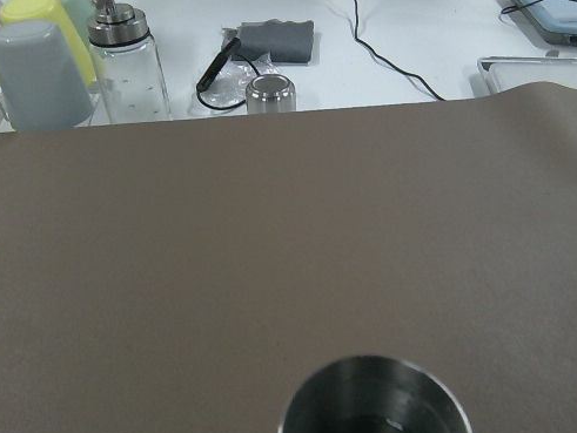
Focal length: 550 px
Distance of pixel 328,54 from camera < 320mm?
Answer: no
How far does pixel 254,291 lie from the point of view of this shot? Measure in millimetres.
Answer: 319mm
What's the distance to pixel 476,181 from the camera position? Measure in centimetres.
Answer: 38.8cm
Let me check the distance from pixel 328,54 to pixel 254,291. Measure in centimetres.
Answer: 54.5cm
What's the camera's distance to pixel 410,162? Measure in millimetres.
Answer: 408mm
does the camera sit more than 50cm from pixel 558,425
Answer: no
